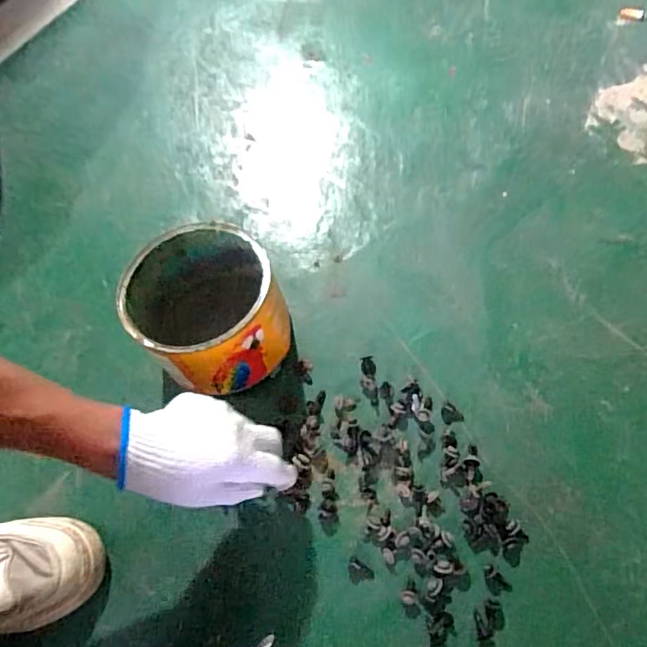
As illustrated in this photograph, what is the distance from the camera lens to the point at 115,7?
987 mm

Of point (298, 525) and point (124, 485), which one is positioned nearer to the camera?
point (124, 485)

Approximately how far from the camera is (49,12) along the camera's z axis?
1.001 meters

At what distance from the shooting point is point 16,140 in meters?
0.852

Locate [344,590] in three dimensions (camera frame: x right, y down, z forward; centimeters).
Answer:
(2.1, 25.5, 48.5)

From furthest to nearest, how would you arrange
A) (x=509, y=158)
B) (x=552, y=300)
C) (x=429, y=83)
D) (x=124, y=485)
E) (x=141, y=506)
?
(x=429, y=83) > (x=509, y=158) > (x=552, y=300) > (x=141, y=506) > (x=124, y=485)

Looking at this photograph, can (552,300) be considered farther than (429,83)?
No

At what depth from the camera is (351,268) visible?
67.6 cm

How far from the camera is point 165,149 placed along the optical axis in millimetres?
801

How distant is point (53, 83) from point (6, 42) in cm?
12.2

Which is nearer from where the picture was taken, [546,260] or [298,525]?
[298,525]

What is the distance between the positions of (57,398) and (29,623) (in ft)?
0.781

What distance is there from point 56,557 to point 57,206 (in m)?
0.473

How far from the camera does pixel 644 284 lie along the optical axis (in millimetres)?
616

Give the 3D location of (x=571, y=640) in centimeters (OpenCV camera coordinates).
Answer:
(22.8, 29.0, 44.2)

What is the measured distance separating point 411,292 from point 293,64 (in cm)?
41.3

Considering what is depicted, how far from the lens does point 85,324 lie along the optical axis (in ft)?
2.187

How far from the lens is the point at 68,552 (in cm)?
50.0

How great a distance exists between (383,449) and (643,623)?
0.292 meters

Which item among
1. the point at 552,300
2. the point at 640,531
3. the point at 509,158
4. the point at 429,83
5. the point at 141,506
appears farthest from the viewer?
the point at 429,83

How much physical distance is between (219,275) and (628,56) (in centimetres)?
64.1

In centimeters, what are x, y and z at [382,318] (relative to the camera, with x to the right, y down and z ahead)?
(7.1, -0.1, 63.5)

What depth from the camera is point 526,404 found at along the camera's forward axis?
22.02 inches
